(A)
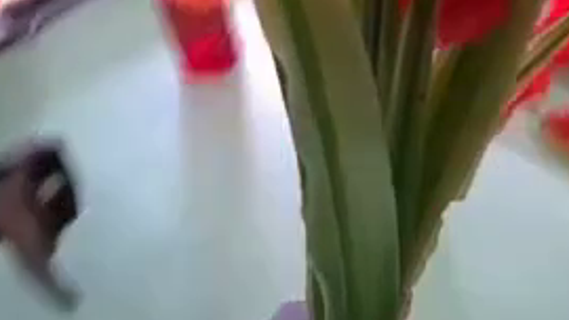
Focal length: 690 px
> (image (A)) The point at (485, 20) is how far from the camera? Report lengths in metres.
0.081
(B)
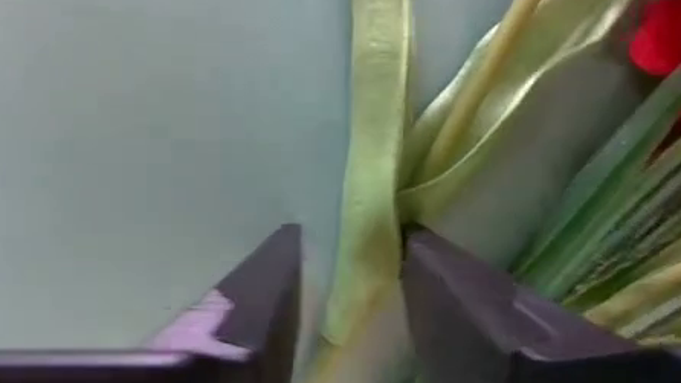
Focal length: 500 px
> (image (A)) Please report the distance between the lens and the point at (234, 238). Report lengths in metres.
0.503
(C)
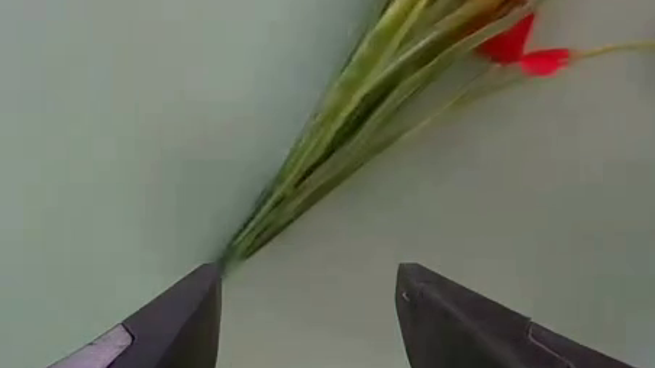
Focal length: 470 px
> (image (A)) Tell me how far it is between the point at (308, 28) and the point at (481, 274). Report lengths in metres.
0.404
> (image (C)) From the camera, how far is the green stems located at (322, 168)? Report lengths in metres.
0.170
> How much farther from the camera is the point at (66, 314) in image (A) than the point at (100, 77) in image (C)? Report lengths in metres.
0.308
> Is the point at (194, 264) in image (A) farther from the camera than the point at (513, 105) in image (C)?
yes
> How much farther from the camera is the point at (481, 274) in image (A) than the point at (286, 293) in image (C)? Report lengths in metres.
0.255
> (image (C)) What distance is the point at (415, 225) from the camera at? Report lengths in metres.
0.183
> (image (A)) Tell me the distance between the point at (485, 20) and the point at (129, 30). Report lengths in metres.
0.675
